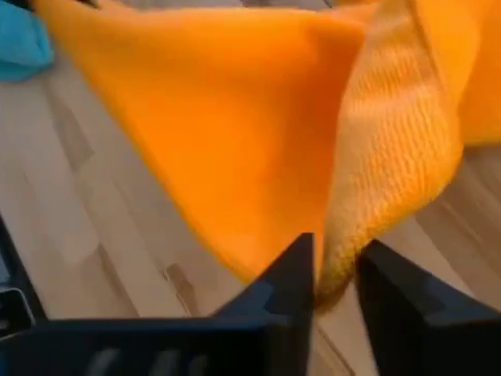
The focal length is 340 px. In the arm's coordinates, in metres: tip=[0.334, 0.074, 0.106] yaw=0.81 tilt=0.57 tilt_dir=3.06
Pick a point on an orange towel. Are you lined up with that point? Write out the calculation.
Orange towel: pixel (336, 265)
Where the gripper would land: (334, 246)
Offset right in the image ~ 0.006 m
Offset up in the image ~ -0.004 m
Image right, in the arm's axes = (cos(yaw), sin(yaw)) = (cos(0.81), sin(0.81)) = (0.689, 0.724)
Image up, in the arm's axes = (-sin(yaw), cos(yaw)) = (-0.724, 0.689)
Move = offset right * image right + offset up * image up = 0.006 * (0.689, 0.724) + (-0.004) * (-0.724, 0.689) = (0.007, 0.002) m
Goal = tip + move = (0.334, 0.074) + (0.007, 0.002) = (0.341, 0.076) m
Length of the move = sqrt(0.007**2 + 0.002**2) = 0.007 m
Lined up (within 0.02 m)? 0.007 < 0.02, so yes
